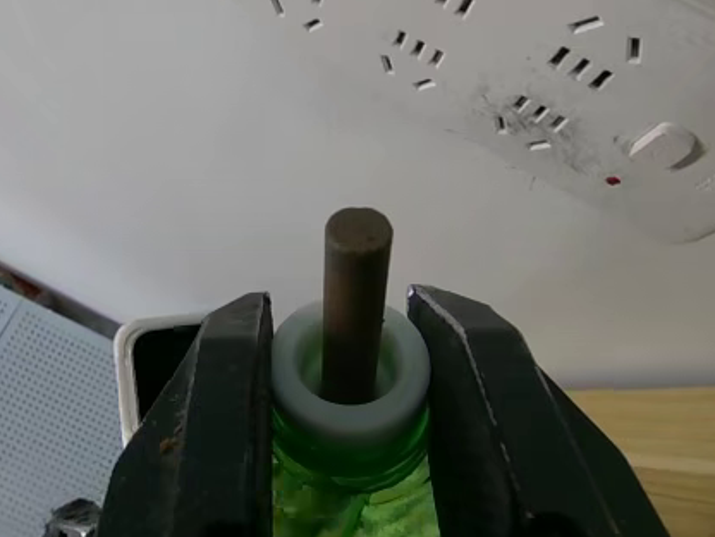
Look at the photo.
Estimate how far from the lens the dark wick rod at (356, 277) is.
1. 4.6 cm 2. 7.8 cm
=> 2
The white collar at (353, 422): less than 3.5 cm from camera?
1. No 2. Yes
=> 1
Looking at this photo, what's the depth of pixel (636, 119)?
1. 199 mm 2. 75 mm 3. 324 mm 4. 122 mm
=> 1
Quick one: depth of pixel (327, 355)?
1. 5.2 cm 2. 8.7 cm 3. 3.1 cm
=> 2
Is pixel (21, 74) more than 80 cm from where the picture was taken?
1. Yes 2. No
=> 2
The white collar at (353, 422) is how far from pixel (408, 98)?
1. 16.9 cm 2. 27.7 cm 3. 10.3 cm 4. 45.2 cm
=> 1
